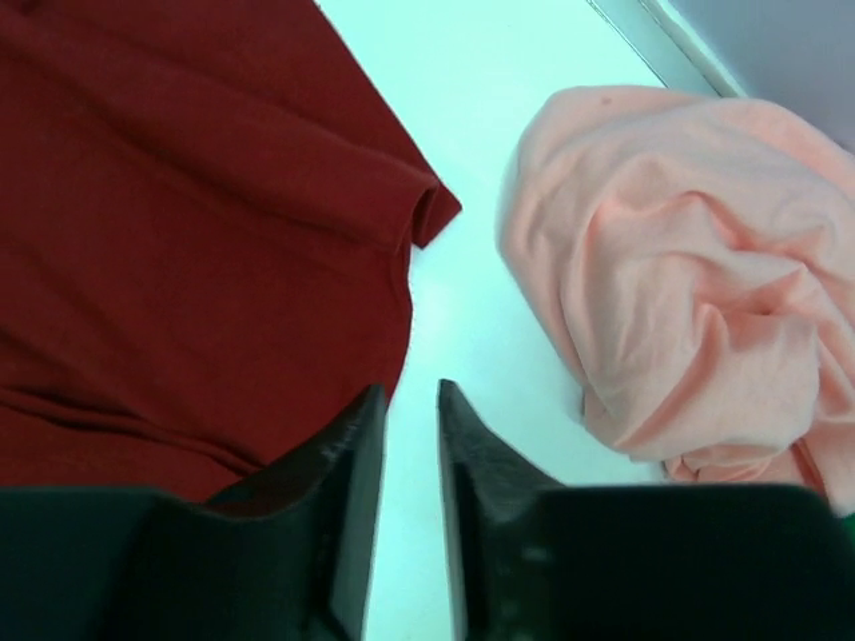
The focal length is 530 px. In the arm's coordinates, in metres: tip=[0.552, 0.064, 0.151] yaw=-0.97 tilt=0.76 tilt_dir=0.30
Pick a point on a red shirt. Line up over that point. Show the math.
Red shirt: at (187, 226)
Where the gripper would land: (357, 331)
Gap right in the image: about -0.073 m
Gap up in the image: about 0.051 m
Image right, in the arm's axes = (cos(yaw), sin(yaw)) = (cos(-0.97), sin(-0.97)) = (0.565, -0.825)
Image up, in the arm's axes = (-sin(yaw), cos(yaw)) = (0.825, 0.565)
Move = gap right * image right + gap up * image up = -0.073 * (0.565, -0.825) + 0.051 * (0.825, 0.565) = (0.001, 0.089) m
Goal = tip + move = (0.552, 0.064) + (0.001, 0.089) = (0.553, 0.153) m
Length of the move = sqrt(0.001^2 + 0.089^2) = 0.089 m
Already lined up (within 0.02 m)? 0.089 >= 0.02, so no
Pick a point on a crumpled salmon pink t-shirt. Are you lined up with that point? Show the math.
Crumpled salmon pink t-shirt: at (683, 269)
Where the gripper would land: (357, 331)
Gap right in the image: about 0.135 m
Gap up in the image: about 0.029 m
Image right, in the arm's axes = (cos(yaw), sin(yaw)) = (cos(-0.97), sin(-0.97)) = (0.565, -0.825)
Image up, in the arm's axes = (-sin(yaw), cos(yaw)) = (0.825, 0.565)
Move = gap right * image right + gap up * image up = 0.135 * (0.565, -0.825) + 0.029 * (0.825, 0.565) = (0.100, -0.095) m
Goal = tip + move = (0.552, 0.064) + (0.100, -0.095) = (0.652, -0.031) m
Length of the move = sqrt(0.100^2 + (-0.095)^2) = 0.138 m
Lined up (within 0.02 m)? 0.138 >= 0.02, so no
